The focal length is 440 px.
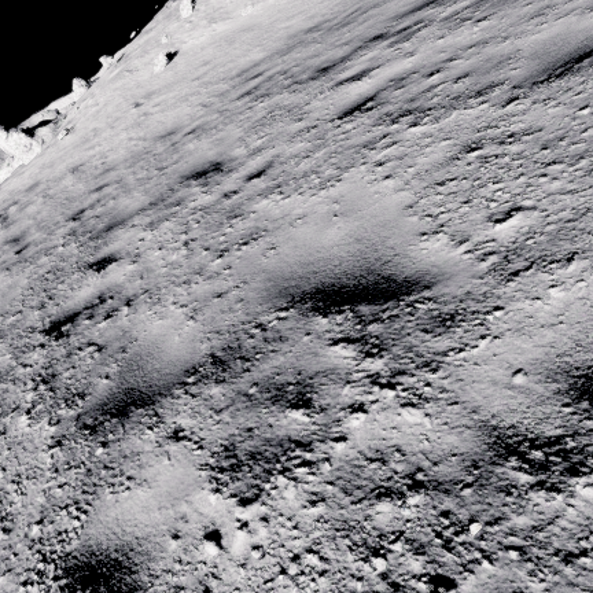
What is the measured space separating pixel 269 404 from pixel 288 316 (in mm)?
653

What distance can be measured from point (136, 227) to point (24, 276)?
2.44 meters

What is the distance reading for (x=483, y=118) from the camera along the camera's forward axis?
335 cm

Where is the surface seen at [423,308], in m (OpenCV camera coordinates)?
(0.64, 0.05, 2.36)

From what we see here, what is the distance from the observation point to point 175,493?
227cm

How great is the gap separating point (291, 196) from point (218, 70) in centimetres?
868

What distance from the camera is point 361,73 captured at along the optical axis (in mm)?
5663

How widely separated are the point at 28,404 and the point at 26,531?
1.42 metres

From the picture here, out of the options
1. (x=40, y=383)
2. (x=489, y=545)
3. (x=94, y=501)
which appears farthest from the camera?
(x=40, y=383)

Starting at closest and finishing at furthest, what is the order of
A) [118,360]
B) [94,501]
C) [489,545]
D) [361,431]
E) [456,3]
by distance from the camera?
[489,545]
[361,431]
[94,501]
[118,360]
[456,3]

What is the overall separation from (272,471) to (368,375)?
64 cm

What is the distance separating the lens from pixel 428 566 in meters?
1.58

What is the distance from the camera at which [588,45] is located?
3.32 m

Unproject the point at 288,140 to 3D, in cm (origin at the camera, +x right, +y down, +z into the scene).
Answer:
(-11, -194, 529)

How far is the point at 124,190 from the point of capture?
25.0 ft

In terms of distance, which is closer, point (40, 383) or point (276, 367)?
point (276, 367)

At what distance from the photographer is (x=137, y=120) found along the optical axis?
11.3m

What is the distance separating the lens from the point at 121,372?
3347 mm

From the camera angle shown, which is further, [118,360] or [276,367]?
[118,360]

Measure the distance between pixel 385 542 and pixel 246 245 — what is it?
2.71 m

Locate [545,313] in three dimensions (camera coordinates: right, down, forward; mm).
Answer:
(1037, 58, 2007)

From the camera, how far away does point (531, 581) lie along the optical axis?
4.75 ft

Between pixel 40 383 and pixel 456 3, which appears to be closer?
pixel 40 383
